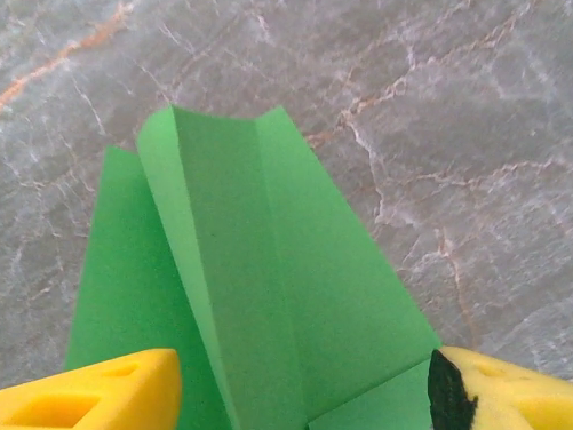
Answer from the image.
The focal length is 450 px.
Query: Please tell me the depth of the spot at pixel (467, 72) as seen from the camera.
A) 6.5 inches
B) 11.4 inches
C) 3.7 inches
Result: A) 6.5 inches
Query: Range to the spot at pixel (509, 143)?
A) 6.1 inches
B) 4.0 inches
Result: A) 6.1 inches
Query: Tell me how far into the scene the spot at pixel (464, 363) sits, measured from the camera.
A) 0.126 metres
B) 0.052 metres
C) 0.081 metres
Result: C) 0.081 metres
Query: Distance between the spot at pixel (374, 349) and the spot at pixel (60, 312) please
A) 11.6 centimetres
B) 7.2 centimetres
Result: A) 11.6 centimetres
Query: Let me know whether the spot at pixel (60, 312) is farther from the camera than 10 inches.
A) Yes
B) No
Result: B) No
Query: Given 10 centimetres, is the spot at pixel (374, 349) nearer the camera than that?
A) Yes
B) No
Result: B) No
